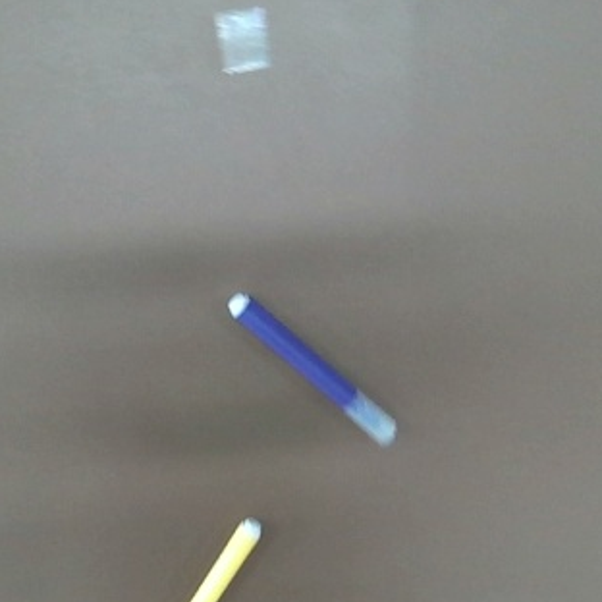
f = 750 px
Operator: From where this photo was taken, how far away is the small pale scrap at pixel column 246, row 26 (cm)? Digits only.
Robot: 40.1
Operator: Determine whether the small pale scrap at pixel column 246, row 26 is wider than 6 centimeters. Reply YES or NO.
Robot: NO
